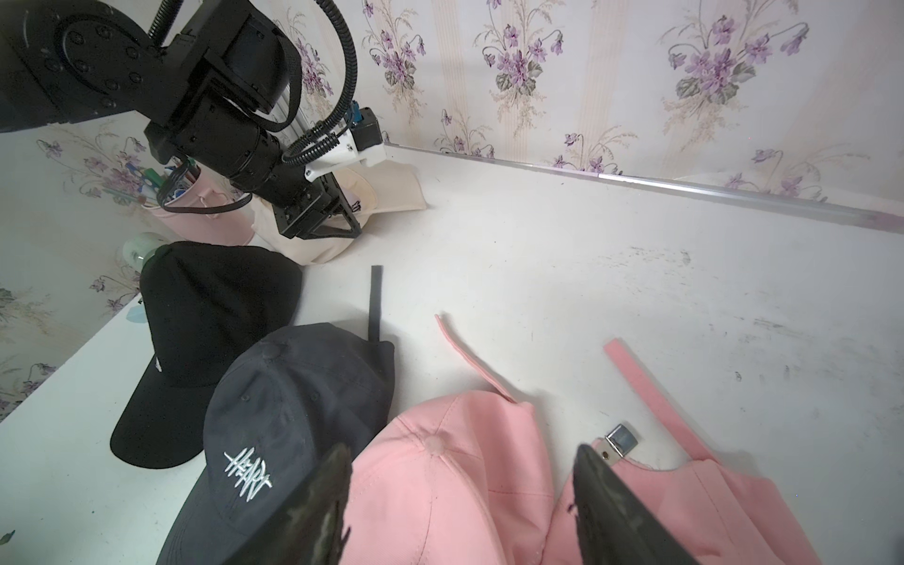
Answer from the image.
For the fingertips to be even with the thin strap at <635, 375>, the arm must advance 0.18 metres.
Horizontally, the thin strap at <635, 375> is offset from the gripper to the right.
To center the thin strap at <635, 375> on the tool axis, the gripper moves 0.17 metres right and 0.13 metres down.
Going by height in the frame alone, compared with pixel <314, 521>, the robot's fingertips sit higher.
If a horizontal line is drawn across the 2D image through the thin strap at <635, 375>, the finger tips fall below it.
